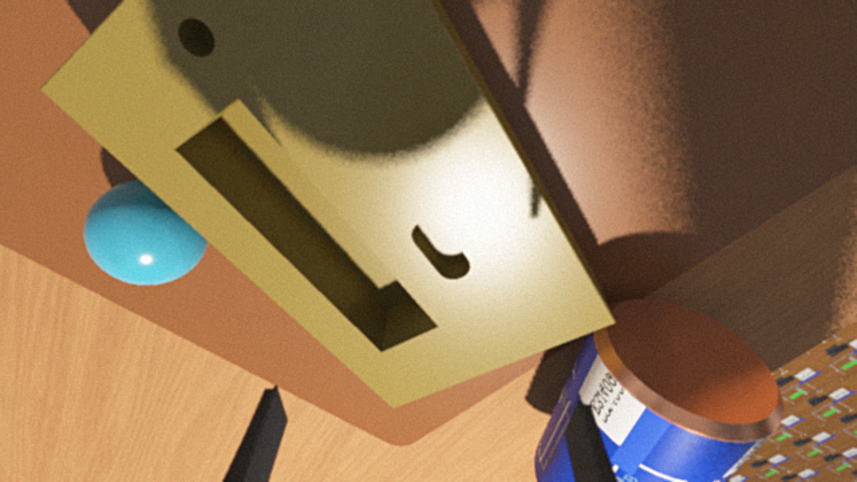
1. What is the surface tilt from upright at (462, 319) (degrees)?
90
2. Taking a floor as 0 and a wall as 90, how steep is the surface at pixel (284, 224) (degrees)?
90
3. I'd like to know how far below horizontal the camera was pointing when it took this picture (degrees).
56
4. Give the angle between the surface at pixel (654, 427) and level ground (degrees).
36
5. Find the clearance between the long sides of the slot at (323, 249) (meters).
0.03
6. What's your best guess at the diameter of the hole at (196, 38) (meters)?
0.01
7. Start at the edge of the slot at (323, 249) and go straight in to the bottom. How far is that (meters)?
0.03
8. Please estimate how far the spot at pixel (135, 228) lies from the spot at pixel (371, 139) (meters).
0.09
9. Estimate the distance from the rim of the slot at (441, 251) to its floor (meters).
0.01
